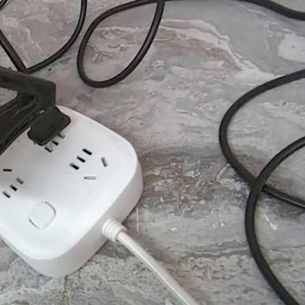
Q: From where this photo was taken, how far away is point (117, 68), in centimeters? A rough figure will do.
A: 37 centimeters
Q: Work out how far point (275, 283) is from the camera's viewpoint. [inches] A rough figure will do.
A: 10 inches
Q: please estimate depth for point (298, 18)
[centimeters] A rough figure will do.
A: 37 centimeters
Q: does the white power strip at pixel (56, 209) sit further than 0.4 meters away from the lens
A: no
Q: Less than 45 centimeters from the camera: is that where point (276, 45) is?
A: yes
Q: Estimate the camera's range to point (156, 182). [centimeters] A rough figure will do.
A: 31 centimeters
